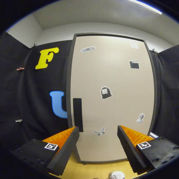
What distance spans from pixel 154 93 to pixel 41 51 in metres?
1.176

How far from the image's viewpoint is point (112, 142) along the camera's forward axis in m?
0.270

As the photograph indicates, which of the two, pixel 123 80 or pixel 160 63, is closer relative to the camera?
pixel 123 80

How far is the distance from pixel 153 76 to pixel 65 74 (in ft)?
2.342

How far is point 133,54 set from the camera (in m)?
0.282

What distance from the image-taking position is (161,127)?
631mm

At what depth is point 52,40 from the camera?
84.2 cm

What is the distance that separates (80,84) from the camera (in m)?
0.294

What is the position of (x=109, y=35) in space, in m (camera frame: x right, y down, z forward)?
(0.084, -0.300, 0.298)

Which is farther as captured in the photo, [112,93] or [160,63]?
[160,63]

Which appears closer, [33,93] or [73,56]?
[73,56]

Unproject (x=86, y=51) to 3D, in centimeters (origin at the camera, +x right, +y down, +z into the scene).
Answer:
(-1.6, -17.8, 30.2)

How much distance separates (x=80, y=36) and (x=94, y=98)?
0.335 meters

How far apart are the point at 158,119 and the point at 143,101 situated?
92.3 centimetres

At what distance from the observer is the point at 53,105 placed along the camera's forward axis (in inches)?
28.53

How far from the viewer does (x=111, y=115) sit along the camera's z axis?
279 mm

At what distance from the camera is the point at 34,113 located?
713 mm
